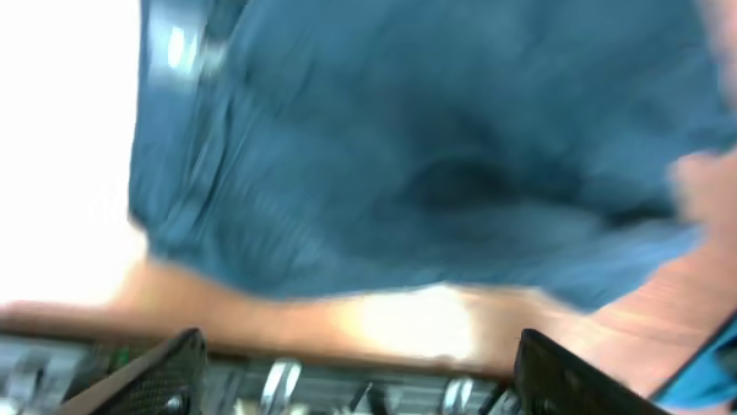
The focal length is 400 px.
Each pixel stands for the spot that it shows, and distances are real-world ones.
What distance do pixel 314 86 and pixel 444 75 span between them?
0.314 ft

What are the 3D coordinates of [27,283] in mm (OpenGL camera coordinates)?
(-262, -58, -301)

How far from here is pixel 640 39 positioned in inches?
12.35

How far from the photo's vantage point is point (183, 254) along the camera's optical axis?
315mm

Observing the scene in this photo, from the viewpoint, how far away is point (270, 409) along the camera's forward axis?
388mm

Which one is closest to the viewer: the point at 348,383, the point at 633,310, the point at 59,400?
the point at 59,400

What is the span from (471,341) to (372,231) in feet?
0.672

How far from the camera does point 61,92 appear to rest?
24.6 cm

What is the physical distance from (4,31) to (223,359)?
0.897 ft

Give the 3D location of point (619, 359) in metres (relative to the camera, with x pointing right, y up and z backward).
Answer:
(0.337, -0.203, -0.531)

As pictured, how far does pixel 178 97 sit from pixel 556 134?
294mm

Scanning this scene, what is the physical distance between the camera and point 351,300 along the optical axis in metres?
0.379

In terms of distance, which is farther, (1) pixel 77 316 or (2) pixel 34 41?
(1) pixel 77 316

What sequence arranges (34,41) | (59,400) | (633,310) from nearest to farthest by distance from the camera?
(34,41), (59,400), (633,310)

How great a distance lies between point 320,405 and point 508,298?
22.8 cm

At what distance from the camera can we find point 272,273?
335 millimetres

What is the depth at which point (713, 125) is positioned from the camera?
37.3 cm

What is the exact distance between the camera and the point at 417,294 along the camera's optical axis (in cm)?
39.4

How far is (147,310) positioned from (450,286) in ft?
0.911

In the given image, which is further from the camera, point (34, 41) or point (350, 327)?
point (350, 327)

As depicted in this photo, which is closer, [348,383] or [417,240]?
[417,240]

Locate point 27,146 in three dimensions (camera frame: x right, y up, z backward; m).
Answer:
(-0.224, 0.040, -0.256)

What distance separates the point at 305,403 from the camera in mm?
407
